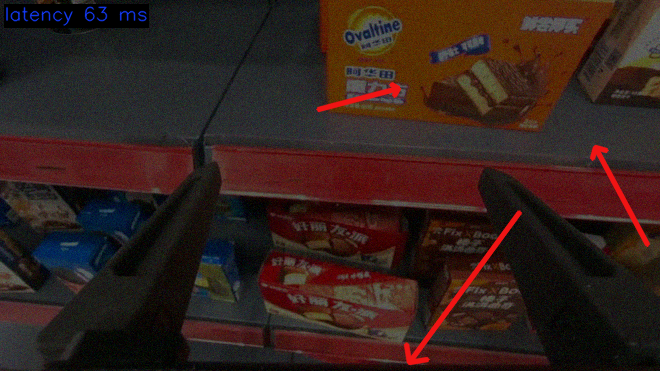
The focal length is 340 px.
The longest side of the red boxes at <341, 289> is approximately 22.7 centimetres.
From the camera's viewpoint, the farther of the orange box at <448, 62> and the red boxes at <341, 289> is the red boxes.
